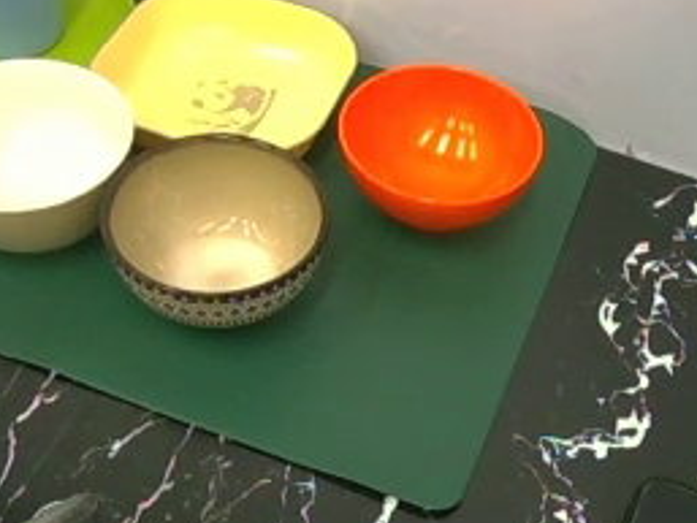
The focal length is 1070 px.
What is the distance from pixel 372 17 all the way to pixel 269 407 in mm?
284

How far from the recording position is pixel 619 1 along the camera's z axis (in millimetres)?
616

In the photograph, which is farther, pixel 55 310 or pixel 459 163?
pixel 459 163

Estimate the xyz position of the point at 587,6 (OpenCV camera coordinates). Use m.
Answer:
(0.139, -0.147, 0.625)

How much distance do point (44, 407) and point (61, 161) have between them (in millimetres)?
144

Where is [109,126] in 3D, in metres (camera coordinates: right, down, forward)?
(-0.127, -0.071, 0.591)

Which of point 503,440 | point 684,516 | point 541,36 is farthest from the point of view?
point 541,36

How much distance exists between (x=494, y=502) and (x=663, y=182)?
0.262 metres

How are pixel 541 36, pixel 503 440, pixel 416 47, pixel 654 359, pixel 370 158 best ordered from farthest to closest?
pixel 416 47
pixel 541 36
pixel 370 158
pixel 654 359
pixel 503 440

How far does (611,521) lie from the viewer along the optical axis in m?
0.501

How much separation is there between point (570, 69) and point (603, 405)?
222 millimetres

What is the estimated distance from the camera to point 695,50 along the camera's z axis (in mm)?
615

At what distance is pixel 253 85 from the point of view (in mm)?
695

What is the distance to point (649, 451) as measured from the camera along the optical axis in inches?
20.84

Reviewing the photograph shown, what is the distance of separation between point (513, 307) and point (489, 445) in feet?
0.298

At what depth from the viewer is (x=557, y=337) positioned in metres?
0.577

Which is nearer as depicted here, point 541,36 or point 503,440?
point 503,440

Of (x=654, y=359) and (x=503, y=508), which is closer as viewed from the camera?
(x=503, y=508)

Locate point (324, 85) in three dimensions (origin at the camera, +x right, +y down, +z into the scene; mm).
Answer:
(-14, -109, 683)

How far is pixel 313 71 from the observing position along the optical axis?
69.2 centimetres

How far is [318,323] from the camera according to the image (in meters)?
0.570

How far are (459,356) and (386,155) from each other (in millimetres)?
129

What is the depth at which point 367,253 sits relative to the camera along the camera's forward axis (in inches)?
23.82
